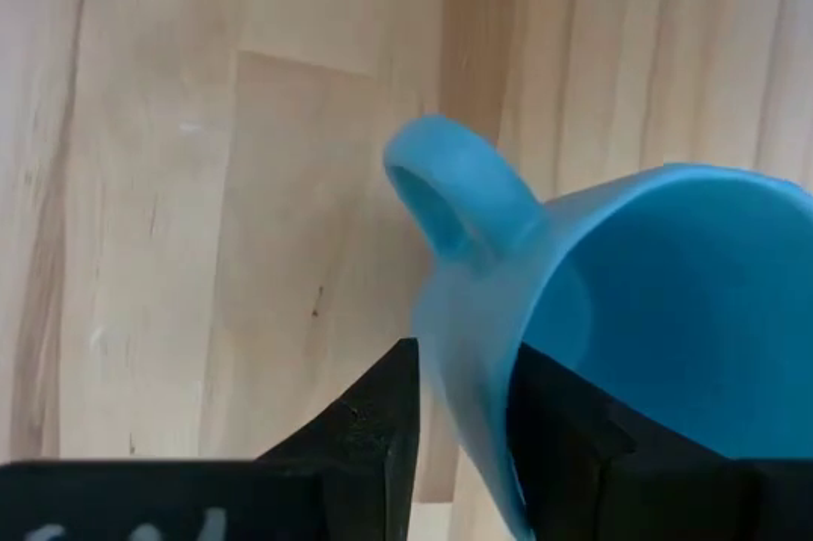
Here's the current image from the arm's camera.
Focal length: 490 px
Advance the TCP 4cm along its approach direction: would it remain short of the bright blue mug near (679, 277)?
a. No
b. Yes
a
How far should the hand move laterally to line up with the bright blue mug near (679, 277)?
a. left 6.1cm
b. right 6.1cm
b
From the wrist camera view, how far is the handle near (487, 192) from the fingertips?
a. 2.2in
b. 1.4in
b
